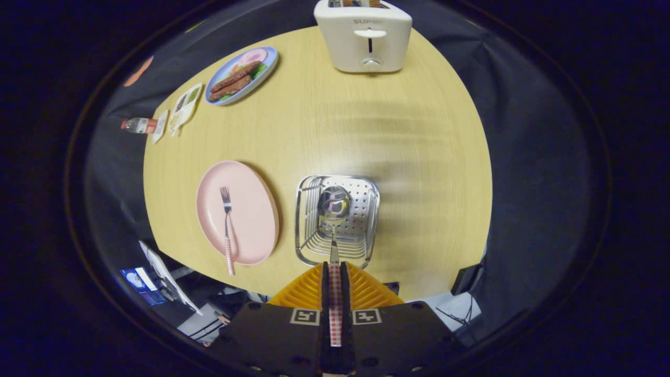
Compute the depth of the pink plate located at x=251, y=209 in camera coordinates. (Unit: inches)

10.0

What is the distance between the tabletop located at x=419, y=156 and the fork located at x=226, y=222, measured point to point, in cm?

35.8

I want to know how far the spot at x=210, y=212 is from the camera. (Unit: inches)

10.4

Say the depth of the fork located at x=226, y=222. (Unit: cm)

26.2

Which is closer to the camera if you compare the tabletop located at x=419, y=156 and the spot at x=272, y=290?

tabletop located at x=419, y=156

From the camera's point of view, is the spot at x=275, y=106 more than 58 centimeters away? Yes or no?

no

